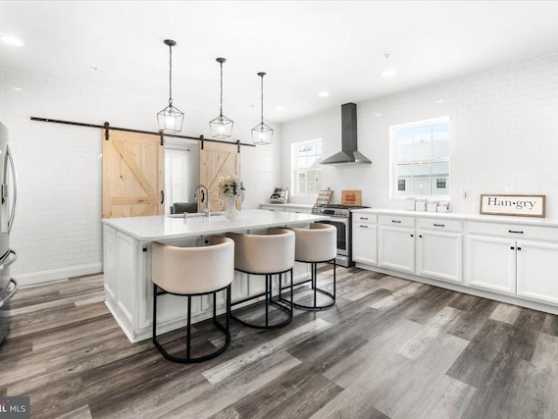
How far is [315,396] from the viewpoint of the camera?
1.90 metres

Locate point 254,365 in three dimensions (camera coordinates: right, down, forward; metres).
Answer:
(-0.18, 1.12, 2.22)

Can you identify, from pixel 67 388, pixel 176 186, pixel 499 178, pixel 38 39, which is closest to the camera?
pixel 67 388

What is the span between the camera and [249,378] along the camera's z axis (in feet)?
6.81

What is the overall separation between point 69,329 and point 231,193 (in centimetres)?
192

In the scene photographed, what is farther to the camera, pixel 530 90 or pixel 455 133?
pixel 455 133

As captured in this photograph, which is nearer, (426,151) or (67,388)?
(67,388)

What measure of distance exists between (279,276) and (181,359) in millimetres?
1542

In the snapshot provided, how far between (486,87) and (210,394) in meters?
4.62

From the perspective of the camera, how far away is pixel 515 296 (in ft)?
11.1

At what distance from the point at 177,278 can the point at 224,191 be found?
1.25 meters

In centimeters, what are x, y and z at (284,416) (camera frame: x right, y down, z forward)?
(3, 115, 174)

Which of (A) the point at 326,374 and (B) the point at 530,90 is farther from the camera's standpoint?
(B) the point at 530,90

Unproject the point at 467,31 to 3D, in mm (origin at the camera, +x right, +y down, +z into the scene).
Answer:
(1827, -1724, 3041)

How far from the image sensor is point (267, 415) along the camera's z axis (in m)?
1.74

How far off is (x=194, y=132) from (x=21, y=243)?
308 centimetres

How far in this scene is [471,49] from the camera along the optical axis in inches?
135

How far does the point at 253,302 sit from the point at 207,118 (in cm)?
378

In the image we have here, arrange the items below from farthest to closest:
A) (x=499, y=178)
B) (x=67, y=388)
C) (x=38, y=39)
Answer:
(x=499, y=178), (x=38, y=39), (x=67, y=388)

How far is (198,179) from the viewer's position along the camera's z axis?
228 inches

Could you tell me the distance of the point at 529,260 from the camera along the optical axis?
10.8ft

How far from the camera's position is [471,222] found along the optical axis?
370 cm

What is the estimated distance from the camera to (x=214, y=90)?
15.8 ft
